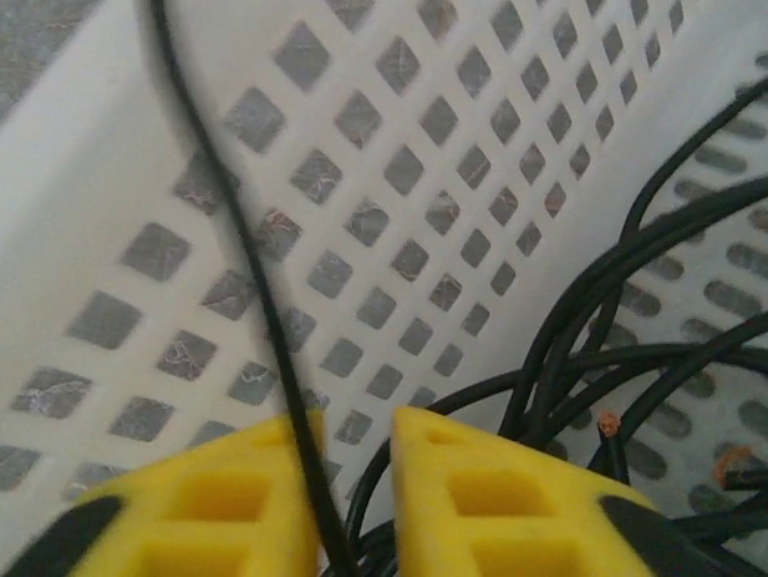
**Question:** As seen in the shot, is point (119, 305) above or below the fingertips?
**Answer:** above

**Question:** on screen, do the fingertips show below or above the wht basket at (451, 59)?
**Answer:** below

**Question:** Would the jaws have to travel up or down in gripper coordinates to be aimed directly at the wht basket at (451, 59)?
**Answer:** up

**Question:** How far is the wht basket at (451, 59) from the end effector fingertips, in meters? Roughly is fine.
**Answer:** 0.06 meters

